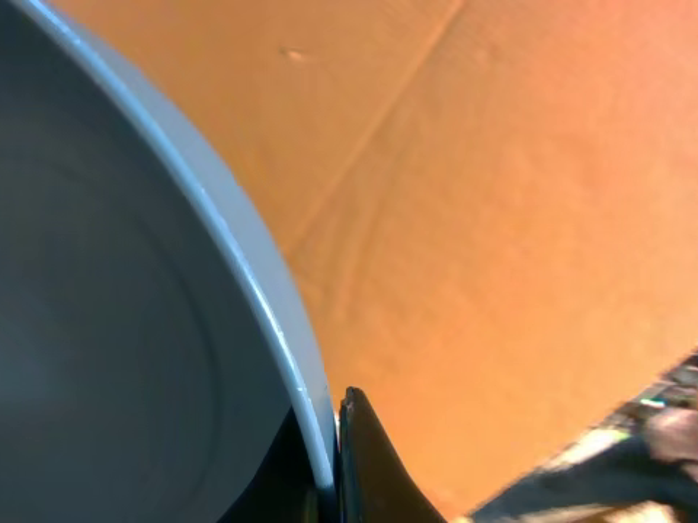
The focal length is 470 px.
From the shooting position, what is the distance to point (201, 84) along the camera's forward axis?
50.6 cm

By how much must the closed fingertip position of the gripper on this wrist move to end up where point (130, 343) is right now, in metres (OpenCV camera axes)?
(-0.058, -0.010, 0.040)

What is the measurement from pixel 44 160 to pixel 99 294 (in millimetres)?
40

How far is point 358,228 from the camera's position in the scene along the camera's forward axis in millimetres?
527

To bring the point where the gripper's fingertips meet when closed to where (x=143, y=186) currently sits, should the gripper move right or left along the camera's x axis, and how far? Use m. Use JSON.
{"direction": "left", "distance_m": 0.045}

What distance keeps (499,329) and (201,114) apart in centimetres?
41.1

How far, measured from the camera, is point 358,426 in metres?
0.077

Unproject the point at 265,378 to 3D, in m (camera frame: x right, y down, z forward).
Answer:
(-0.021, 0.029, 0.114)

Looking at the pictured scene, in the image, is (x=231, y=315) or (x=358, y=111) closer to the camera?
(x=231, y=315)

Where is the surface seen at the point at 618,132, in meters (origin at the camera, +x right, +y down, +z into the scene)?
(0.242, -0.116, 0.436)

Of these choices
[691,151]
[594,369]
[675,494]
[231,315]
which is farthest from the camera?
[675,494]

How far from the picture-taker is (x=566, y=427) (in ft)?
1.869

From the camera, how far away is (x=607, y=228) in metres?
0.470

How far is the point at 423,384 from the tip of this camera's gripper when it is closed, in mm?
518

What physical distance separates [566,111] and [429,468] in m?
0.469

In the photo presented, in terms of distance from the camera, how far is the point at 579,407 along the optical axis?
1.823 ft

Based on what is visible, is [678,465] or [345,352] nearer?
[345,352]

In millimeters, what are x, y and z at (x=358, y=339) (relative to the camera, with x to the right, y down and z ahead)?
(11, 96, 585)

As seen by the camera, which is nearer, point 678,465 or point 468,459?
point 468,459

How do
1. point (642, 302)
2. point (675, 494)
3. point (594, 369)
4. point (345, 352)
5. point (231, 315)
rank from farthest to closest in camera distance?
point (675, 494)
point (345, 352)
point (594, 369)
point (642, 302)
point (231, 315)

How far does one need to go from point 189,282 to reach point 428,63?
0.397 m

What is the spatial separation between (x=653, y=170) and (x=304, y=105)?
0.335 metres

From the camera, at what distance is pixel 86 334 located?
13.9 cm

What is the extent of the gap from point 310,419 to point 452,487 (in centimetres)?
65.4

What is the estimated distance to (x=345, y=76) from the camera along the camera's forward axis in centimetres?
46.8

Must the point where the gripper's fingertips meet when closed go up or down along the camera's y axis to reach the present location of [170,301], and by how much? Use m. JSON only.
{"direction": "up", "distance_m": 0.024}

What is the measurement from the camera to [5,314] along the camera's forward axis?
14.5 cm
